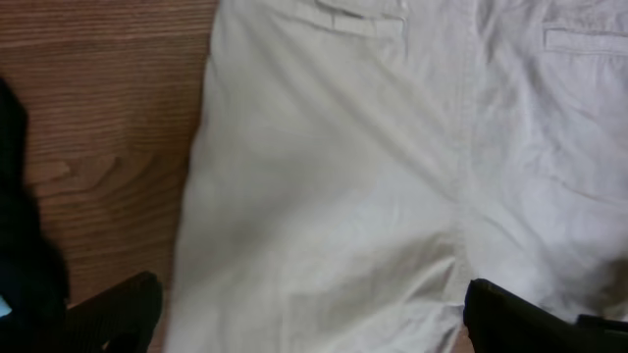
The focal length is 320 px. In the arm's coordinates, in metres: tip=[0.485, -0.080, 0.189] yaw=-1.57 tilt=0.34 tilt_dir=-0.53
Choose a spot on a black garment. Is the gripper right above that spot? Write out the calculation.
Black garment: pixel (33, 276)
Going straight down, the gripper lands at: (275, 179)
Gap right in the image ≈ -0.185 m
Gap up in the image ≈ -0.067 m
Image right, in the arm's axes = (cos(yaw), sin(yaw)) = (cos(-1.57), sin(-1.57)) = (0.001, -1.000)
Image up, in the arm's axes = (-sin(yaw), cos(yaw)) = (1.000, 0.001)
Move = gap right · image right + gap up · image up = -0.185 · (0.001, -1.000) + (-0.067) · (1.000, 0.001) = (-0.067, 0.185) m
New position = tip + move = (0.485, -0.080) + (-0.067, 0.185) = (0.418, 0.105) m
Length of the move = √((-0.067)² + 0.185²) = 0.197 m
Lined up (within 0.02 m)? 0.197 ≥ 0.02, so no
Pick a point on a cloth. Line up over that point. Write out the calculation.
Cloth: pixel (408, 168)
Going straight down, the gripper lands at: (275, 179)
Gap right in the image ≈ 0.125 m
Gap up in the image ≈ 0.009 m
Image right, in the arm's axes = (cos(yaw), sin(yaw)) = (cos(-1.57), sin(-1.57)) = (0.001, -1.000)
Image up, in the arm's axes = (-sin(yaw), cos(yaw)) = (1.000, 0.001)
Move = gap right · image right + gap up · image up = 0.125 · (0.001, -1.000) + 0.009 · (1.000, 0.001) = (0.009, -0.125) m
New position = tip + move = (0.485, -0.080) + (0.009, -0.125) = (0.494, -0.205) m
Length of the move = √(0.009² + (-0.125)²) = 0.125 m
Lined up before moving (within 0.02 m)? 0.125 ≥ 0.02, so no
